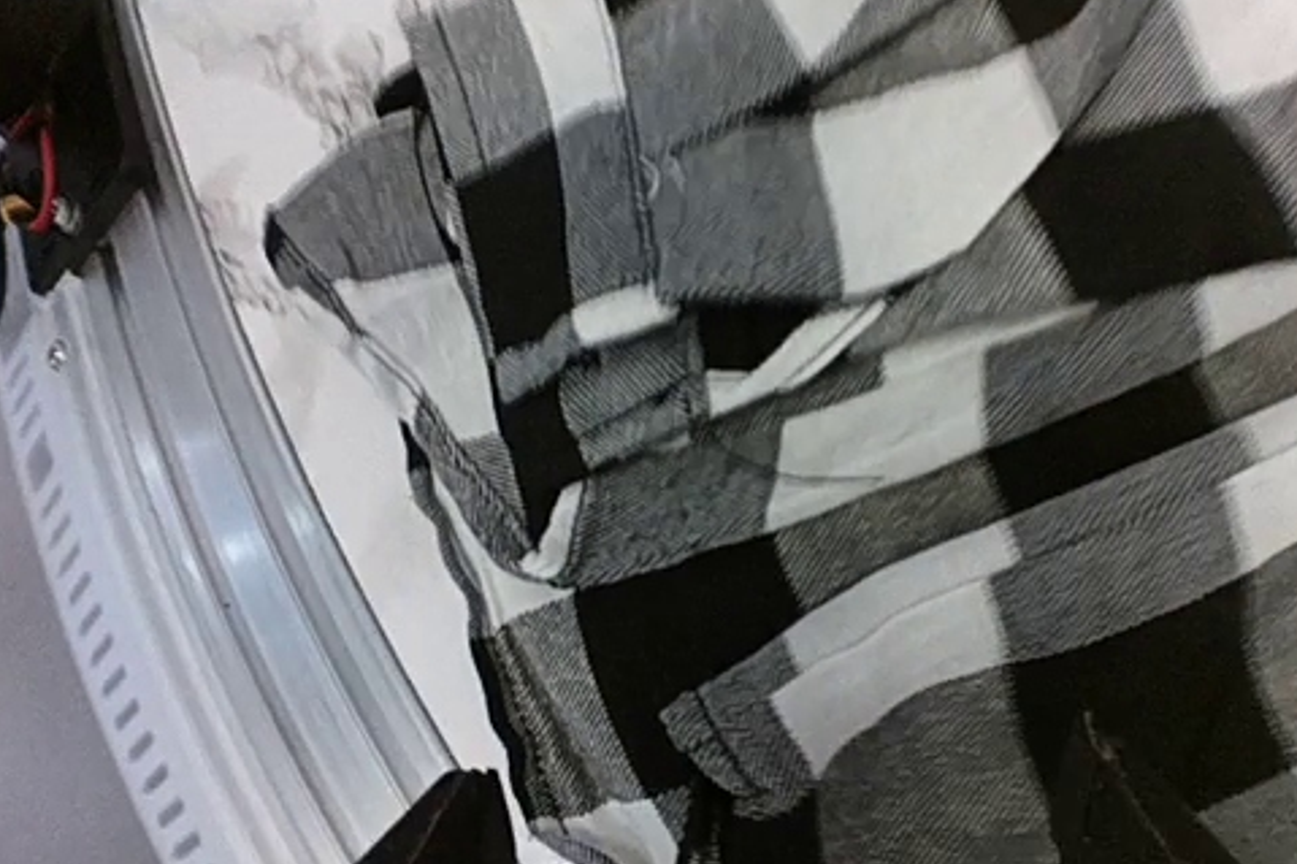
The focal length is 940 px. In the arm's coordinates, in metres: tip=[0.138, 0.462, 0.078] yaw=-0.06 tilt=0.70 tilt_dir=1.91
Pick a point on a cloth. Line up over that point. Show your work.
Cloth: at (1024, 272)
Where the gripper would land: (851, 730)
Error right in the image ≈ 0.029 m
Error up in the image ≈ 0.071 m
Image right, in the arm's axes = (cos(yaw), sin(yaw)) = (cos(-0.06), sin(-0.06)) = (0.998, -0.060)
Image up, in the arm's axes = (-sin(yaw), cos(yaw)) = (0.060, 0.998)
Move = error right × image right + error up × image up = 0.029 × (0.998, -0.060) + 0.071 × (0.060, 0.998) = (0.033, 0.069) m
Target = tip + move = (0.138, 0.462) + (0.033, 0.069) = (0.171, 0.531) m
Distance to move = √(0.033² + 0.069²) = 0.076 m
Already lined up (within 0.02 m)? 0.076 ≥ 0.02, so no
